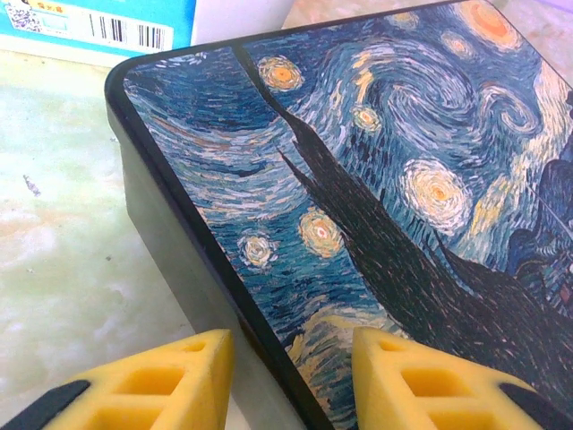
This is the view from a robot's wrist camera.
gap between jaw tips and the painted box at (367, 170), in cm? ~6.0 cm
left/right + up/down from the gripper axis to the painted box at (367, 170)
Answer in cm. right: 2.7 cm, then up: 2.5 cm
